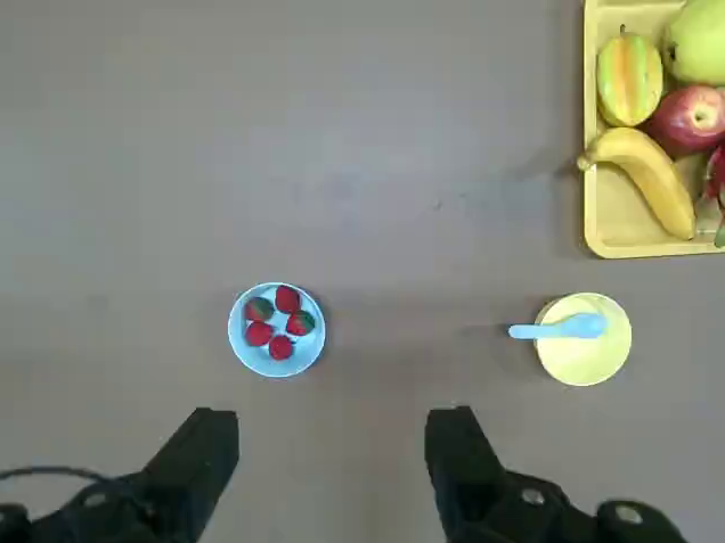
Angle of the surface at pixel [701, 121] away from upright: 82°
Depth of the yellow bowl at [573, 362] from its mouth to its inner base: 4 centimetres
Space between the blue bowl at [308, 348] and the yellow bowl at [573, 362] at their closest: 26 centimetres
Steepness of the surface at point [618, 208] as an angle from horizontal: 1°
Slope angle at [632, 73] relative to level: 38°
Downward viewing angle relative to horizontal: 84°
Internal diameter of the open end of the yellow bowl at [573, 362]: 11 centimetres
